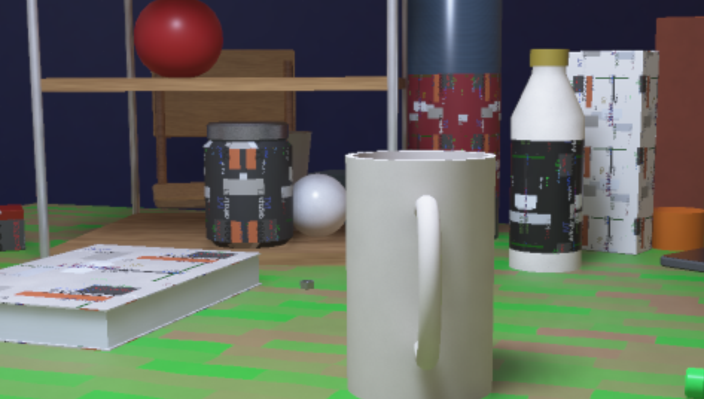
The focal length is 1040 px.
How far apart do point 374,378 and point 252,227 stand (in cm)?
40.1

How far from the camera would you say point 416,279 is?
0.464 m

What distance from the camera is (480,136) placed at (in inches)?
37.65

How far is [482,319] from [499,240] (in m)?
0.504

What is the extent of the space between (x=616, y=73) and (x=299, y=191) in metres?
0.290

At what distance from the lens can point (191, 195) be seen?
274.2 centimetres

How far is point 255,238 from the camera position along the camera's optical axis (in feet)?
2.834

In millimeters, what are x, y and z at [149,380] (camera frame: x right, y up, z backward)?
(-102, -91, -518)

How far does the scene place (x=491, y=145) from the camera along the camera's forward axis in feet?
3.172

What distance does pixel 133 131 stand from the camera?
1.107 metres

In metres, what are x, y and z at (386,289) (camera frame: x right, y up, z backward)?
(0.016, -0.041, -0.469)

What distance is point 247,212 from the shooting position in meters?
0.860

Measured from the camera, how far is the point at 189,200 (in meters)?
2.701
